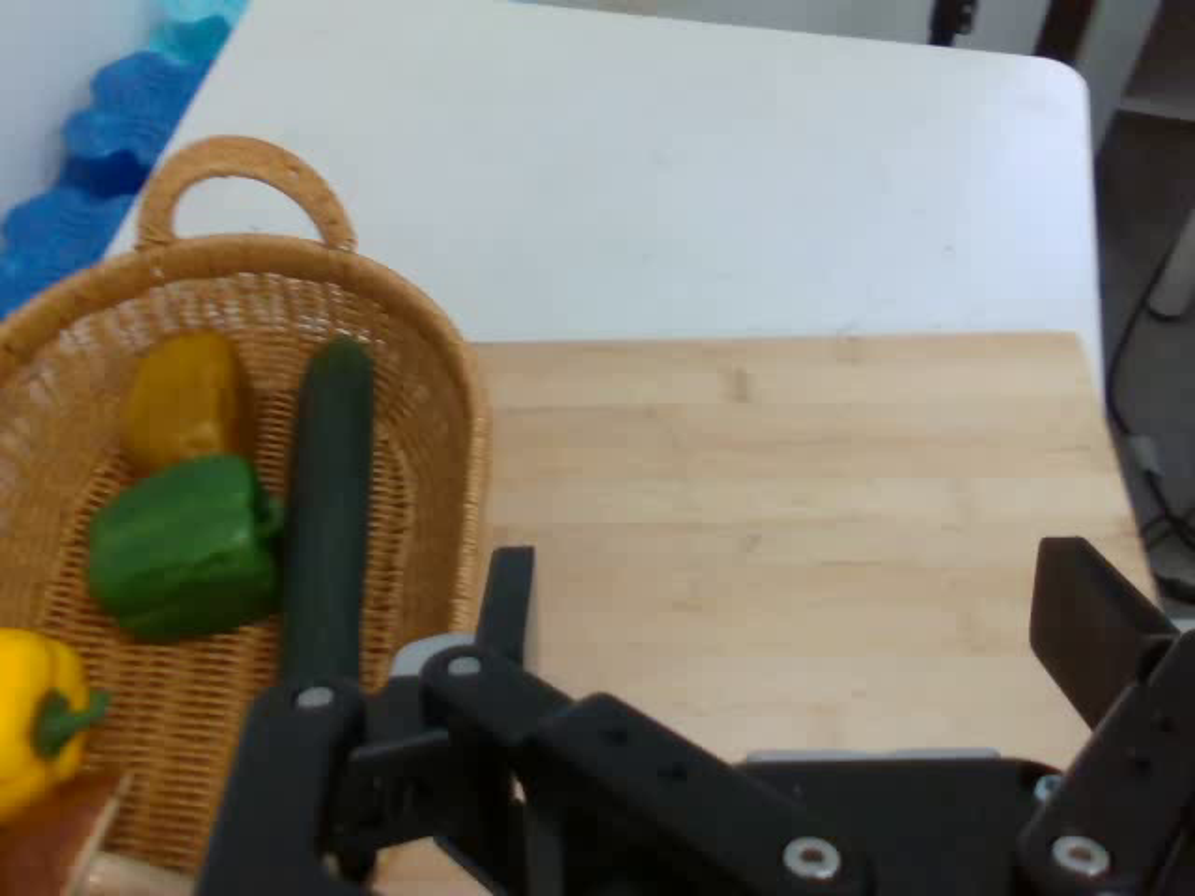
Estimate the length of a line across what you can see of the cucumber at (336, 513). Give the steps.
Physical size: about 3.6 cm
Edge pixels: (288, 510), (366, 515)
Apparent size = sqrt((366 - 288)^2 + (515 - 510)^2) = 78 px
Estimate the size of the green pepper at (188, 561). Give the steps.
Physical size: about 7.7 cm
Edge pixels: (168, 469), (204, 633)
Apparent size = sqrt((204 - 168)^2 + (633 - 469)^2) = 168 px
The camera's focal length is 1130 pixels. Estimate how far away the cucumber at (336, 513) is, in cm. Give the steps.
Depth = focal length * physical size / apparent size = 1130 * 3.6 / 78 = 52.2 cm
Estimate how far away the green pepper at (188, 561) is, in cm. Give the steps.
Depth = focal length * physical size / apparent size = 1130 * 7.7 / 168 = 51.8 cm
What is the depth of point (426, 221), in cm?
70.0
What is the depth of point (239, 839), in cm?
10.3
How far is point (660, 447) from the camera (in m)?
0.593
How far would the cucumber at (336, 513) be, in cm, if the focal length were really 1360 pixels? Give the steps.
Depth = focal length * physical size / apparent size = 1360 * 3.6 / 78 = 62.8 cm
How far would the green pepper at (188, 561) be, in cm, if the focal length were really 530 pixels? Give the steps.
Depth = focal length * physical size / apparent size = 530 * 7.7 / 168 = 24.3 cm
